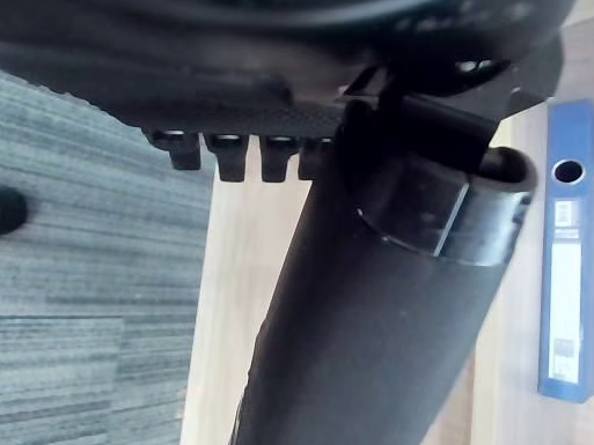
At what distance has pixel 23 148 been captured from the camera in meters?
0.445

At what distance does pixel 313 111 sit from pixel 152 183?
1.802 ft

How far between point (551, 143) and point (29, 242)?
2.057 ft

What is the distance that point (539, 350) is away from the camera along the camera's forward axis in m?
0.348

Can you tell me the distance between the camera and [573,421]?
0.458m

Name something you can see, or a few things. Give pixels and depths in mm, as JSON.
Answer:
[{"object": "cabinet shelf", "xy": [506, 439], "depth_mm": 275}]

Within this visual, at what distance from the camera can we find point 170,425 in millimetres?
554

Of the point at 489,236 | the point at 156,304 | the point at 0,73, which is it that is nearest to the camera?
the point at 489,236

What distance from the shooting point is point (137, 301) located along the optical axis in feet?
1.730

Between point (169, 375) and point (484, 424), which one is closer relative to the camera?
point (484, 424)

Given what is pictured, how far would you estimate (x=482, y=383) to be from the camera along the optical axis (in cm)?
27.2

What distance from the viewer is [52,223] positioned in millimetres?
460

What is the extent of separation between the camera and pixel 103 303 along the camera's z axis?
1.626ft

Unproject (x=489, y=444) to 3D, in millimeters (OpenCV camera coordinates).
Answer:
(145, 169, 262)

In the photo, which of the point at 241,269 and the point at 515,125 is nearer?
the point at 515,125

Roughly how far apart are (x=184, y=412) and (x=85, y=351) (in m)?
0.201

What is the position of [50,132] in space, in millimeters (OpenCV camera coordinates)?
(-336, -123, 465)

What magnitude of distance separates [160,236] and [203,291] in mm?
121
